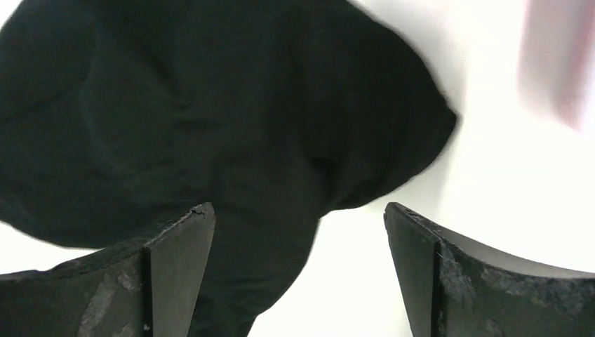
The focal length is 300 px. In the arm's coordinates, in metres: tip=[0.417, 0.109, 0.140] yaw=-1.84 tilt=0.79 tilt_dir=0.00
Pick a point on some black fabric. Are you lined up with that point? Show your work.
Black fabric: pixel (259, 107)
Where the gripper would land, going straight down: (336, 175)
Offset right in the picture ~ -0.071 m
Offset up in the picture ~ 0.061 m
Picture right, in the arm's axes = (cos(yaw), sin(yaw)) = (cos(-1.84), sin(-1.84)) = (-0.266, -0.964)
Picture up, in the arm's axes = (-sin(yaw), cos(yaw)) = (0.964, -0.266)
Move = offset right * picture right + offset up * picture up = -0.071 * (-0.266, -0.964) + 0.061 * (0.964, -0.266) = (0.078, 0.052) m
New position = tip + move = (0.417, 0.109) + (0.078, 0.052) = (0.495, 0.161) m
Distance to move = sqrt(0.078**2 + 0.052**2) = 0.094 m
Lined up (within 0.02 m)? 0.094 >= 0.02, so no
